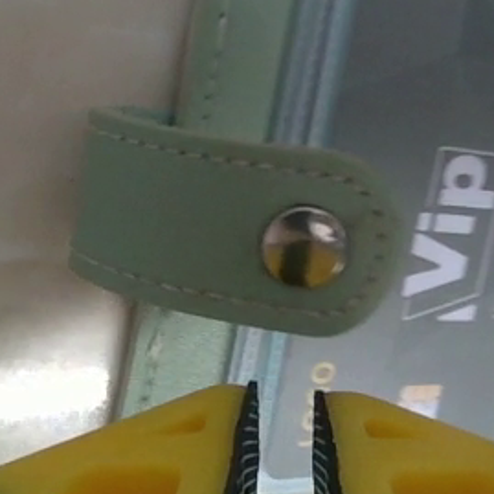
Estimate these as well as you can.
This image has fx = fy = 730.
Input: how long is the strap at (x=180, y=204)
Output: 1.6 inches
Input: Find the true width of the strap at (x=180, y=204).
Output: 0.8 inches
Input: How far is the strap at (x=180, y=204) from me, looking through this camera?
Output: 3.4 inches
